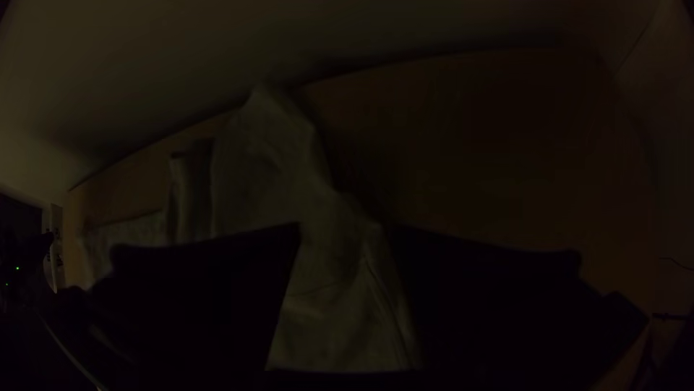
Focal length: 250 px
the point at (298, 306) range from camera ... 15.8cm
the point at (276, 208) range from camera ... 18.6cm
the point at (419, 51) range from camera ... 23.9cm
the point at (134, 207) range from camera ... 23.2cm
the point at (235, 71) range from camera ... 23.2cm
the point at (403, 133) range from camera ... 18.2cm
